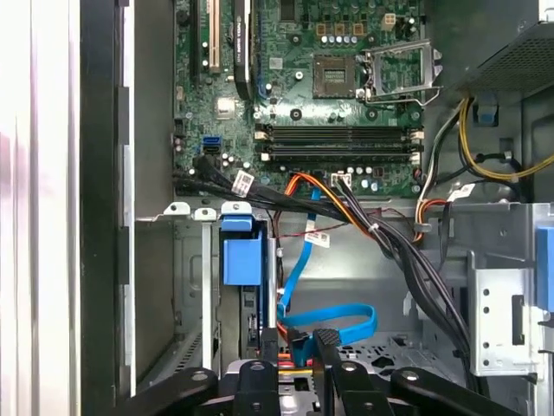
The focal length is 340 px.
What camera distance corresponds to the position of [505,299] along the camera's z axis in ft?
0.632

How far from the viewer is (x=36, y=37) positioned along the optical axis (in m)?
0.359

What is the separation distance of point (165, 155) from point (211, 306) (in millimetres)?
162

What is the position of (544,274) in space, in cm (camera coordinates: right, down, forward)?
(14.8, 3.4, 18.6)

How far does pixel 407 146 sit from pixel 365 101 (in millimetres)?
60

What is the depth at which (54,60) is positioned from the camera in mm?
358

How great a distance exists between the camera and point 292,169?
1.093ft

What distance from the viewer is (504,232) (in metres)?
0.221

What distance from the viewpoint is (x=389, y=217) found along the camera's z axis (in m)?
0.347

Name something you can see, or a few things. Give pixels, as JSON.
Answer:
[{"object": "blue data cable", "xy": [361, 329]}]

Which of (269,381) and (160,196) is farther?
(160,196)

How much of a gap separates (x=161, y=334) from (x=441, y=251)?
24.3cm

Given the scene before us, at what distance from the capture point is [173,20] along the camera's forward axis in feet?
1.112

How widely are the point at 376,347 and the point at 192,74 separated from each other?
0.324 metres

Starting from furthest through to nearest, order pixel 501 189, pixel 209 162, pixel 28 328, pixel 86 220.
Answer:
1. pixel 28 328
2. pixel 501 189
3. pixel 209 162
4. pixel 86 220

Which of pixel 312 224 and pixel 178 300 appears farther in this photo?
pixel 178 300

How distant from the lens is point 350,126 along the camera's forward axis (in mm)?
333

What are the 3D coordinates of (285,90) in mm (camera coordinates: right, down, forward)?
(9, -121, 338)
